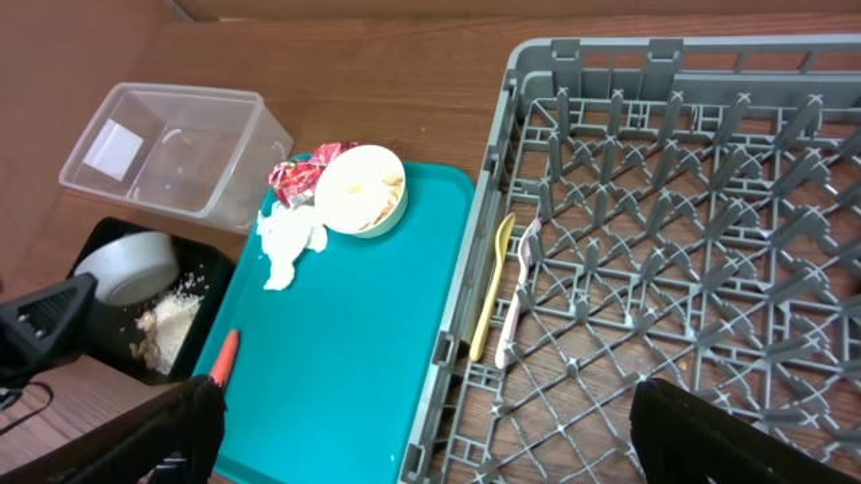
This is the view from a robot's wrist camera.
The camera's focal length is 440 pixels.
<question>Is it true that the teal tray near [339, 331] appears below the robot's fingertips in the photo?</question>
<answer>No.</answer>
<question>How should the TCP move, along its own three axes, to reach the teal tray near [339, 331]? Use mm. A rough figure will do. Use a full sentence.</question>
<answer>The gripper should go 106 millimetres left, 242 millimetres down and 353 millimetres forward.</answer>
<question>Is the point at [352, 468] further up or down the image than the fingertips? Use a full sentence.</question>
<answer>The point at [352, 468] is further down in the image.</answer>
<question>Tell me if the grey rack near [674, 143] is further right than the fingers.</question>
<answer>yes</answer>
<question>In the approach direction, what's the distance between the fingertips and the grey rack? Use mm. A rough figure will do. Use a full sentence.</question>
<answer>The fingertips would draw even with the grey rack after a forward move of 317 millimetres.</answer>
